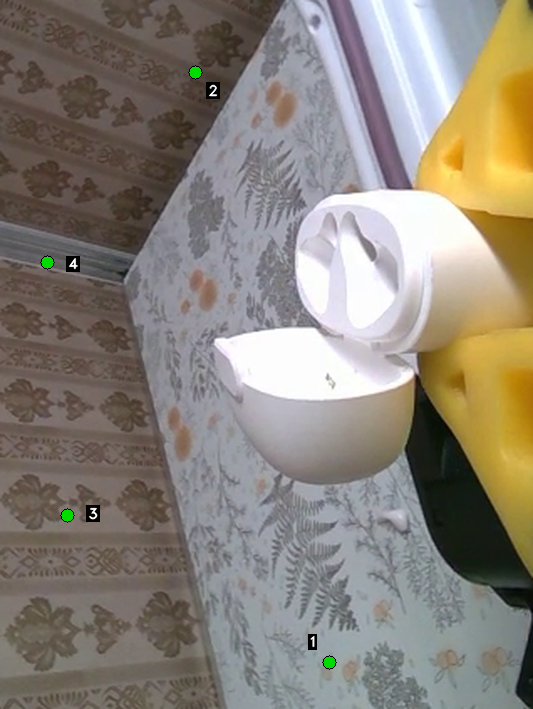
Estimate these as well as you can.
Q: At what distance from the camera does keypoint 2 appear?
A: 864mm
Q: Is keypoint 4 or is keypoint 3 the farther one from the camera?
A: keypoint 4
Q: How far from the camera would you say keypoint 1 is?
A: 559mm
